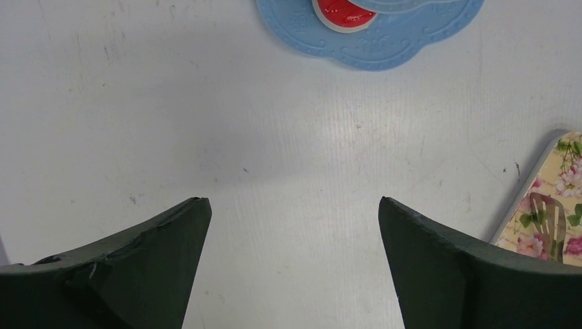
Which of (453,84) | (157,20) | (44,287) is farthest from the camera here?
(453,84)

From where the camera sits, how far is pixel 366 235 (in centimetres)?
36.0

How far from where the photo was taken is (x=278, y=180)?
343 mm

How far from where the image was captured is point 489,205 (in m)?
0.356

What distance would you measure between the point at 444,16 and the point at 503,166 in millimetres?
187

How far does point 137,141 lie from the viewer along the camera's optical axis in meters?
0.330

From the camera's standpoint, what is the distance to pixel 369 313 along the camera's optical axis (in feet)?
1.256

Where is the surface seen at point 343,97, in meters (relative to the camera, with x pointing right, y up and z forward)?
(0.057, 0.072, 0.325)

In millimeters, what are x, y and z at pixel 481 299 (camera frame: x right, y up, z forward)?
(43, -31, 66)

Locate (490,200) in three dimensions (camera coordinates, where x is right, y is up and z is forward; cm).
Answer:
(24.1, -4.3, 35.5)

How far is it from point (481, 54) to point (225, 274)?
1.267 feet

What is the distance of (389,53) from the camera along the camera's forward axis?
30.2cm

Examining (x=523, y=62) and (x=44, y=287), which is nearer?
(x=44, y=287)

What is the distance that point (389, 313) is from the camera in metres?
0.384

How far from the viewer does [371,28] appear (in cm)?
30.5

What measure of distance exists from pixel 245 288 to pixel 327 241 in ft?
0.386

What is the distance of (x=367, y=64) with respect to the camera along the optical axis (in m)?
0.301

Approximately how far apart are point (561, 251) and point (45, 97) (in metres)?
0.629

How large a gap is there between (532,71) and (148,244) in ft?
1.342

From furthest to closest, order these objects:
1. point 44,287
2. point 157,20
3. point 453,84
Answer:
point 453,84 > point 157,20 > point 44,287

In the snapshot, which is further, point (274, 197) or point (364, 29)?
point (274, 197)

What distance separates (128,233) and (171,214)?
0.069ft
